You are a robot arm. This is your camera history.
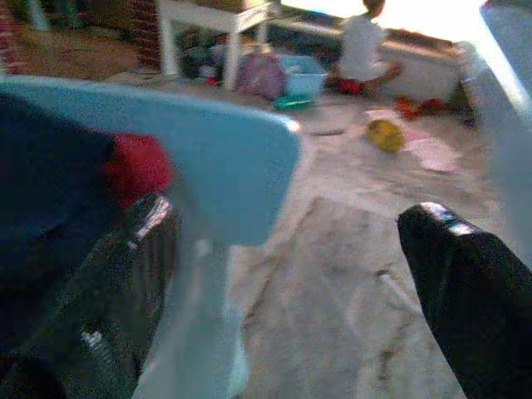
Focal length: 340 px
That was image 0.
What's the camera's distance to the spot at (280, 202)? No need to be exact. approximately 0.41 m
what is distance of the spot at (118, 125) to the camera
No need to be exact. approximately 0.38 m
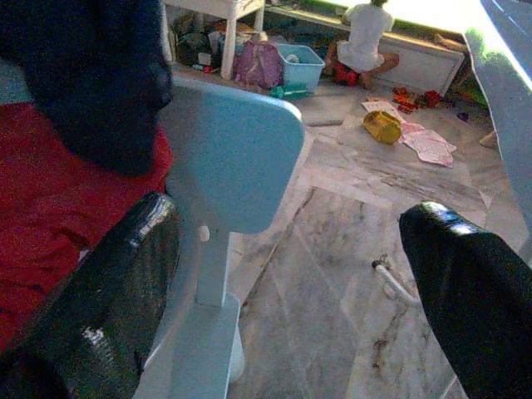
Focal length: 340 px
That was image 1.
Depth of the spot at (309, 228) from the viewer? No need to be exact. approximately 1.14 m
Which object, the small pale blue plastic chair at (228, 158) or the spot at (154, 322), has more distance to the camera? the small pale blue plastic chair at (228, 158)
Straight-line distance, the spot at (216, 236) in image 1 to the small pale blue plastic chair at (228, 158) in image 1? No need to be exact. approximately 0.13 m
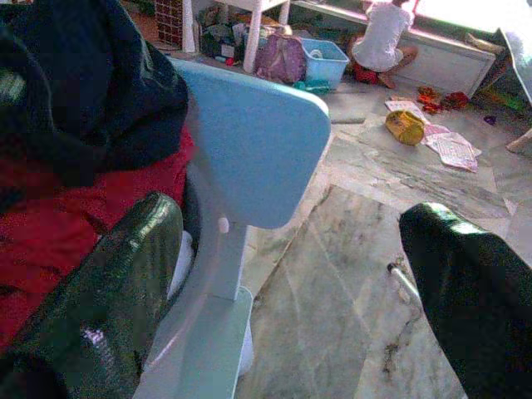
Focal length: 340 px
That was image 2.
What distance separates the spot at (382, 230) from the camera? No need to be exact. approximately 1.14 m
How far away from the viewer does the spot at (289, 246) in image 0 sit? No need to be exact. approximately 1.07 m
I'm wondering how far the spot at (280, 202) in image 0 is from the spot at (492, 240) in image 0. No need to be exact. approximately 0.34 m
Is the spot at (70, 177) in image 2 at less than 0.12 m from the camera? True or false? false
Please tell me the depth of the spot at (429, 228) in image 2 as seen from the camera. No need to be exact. approximately 0.09 m
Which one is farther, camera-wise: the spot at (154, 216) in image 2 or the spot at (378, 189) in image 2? the spot at (378, 189) in image 2
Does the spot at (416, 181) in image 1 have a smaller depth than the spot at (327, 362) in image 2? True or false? false
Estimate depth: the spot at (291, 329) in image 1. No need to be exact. approximately 0.88 m
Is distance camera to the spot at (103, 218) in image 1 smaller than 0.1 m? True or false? false
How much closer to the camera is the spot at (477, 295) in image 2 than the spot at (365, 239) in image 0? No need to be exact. 1.07 m
